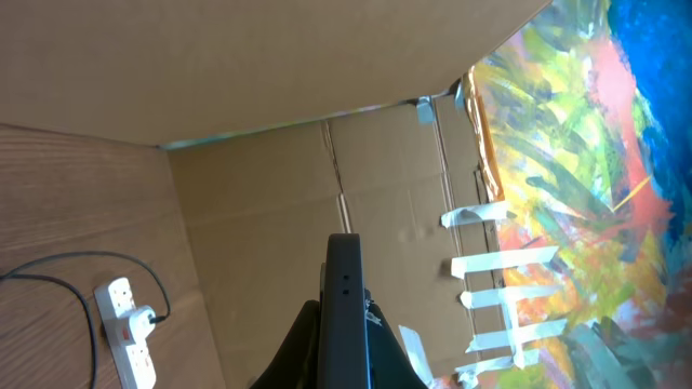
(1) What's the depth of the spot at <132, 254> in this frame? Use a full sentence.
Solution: The range from the camera to the spot at <132, 254> is 68.6 centimetres.
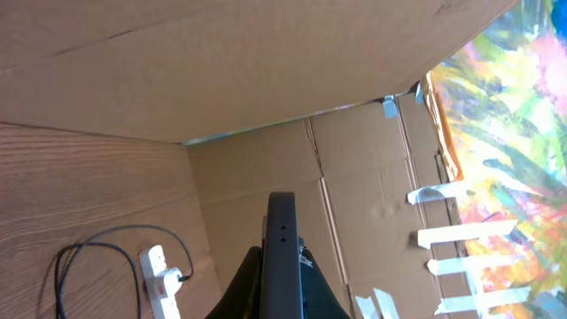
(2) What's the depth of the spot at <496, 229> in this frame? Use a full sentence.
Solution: The range from the camera to the spot at <496, 229> is 93.7 centimetres.
